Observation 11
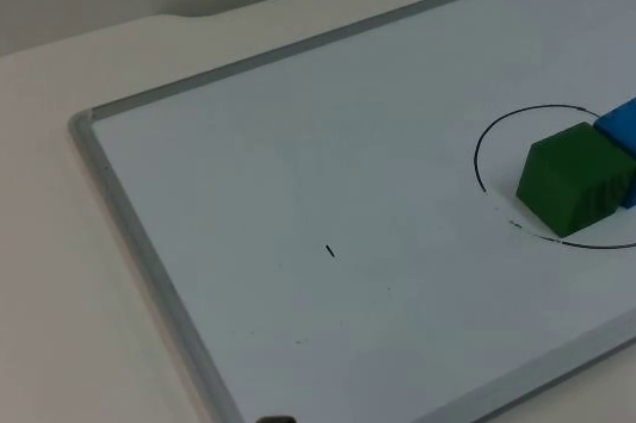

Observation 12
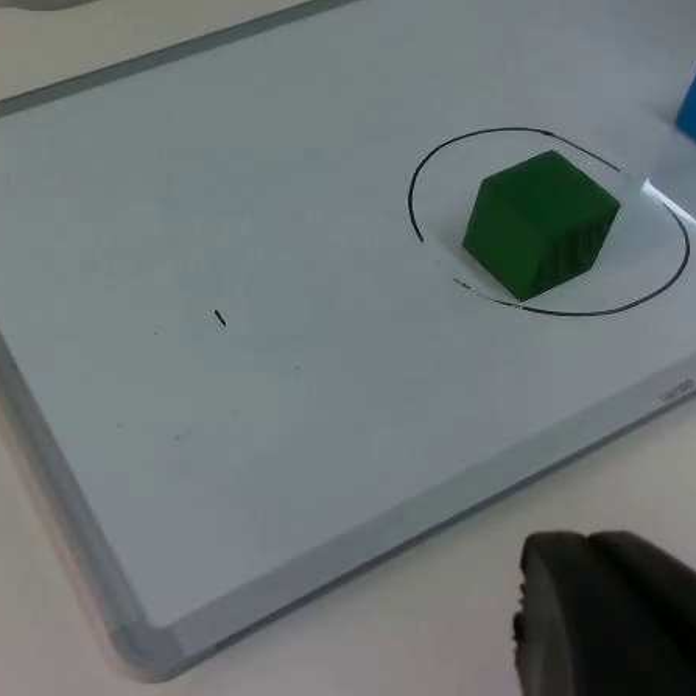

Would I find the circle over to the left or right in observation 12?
right
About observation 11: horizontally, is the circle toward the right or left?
right
